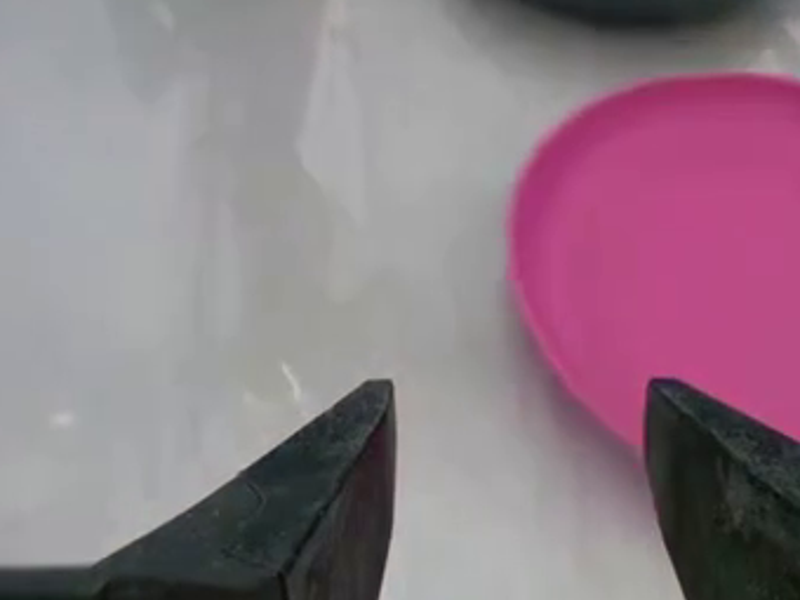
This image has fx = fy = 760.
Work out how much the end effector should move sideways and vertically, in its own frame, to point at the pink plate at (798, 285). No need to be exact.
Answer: You'd move 0.12 m to the right and 0.04 m down.
